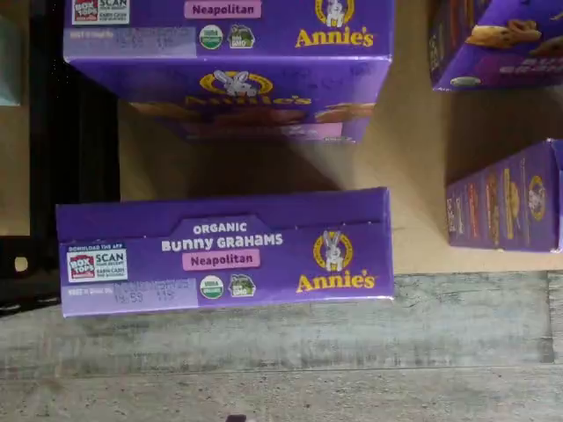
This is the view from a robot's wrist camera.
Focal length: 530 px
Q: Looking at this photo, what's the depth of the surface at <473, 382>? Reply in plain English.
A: Somewhere near 18.3 inches.
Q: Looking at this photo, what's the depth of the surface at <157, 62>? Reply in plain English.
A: Somewhere near 8.8 inches.
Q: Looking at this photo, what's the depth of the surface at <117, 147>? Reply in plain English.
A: Somewhere near 16.6 inches.
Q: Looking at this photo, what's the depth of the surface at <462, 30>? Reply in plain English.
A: Somewhere near 12.3 inches.
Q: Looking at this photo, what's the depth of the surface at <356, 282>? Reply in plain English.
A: Somewhere near 8.3 inches.
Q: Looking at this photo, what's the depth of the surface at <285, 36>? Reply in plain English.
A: Somewhere near 8.4 inches.
